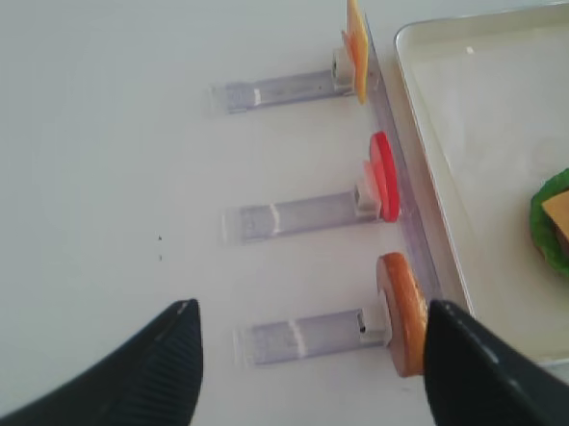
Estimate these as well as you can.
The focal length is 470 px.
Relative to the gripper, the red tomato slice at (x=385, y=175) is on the right.
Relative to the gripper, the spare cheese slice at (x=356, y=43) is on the right.
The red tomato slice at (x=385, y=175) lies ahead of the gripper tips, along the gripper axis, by 26.7 centimeters.
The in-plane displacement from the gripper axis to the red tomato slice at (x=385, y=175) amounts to 6.4 centimeters right and 4.4 centimeters down.
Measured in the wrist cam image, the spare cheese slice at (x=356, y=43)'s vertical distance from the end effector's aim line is 5.4 centimeters up.
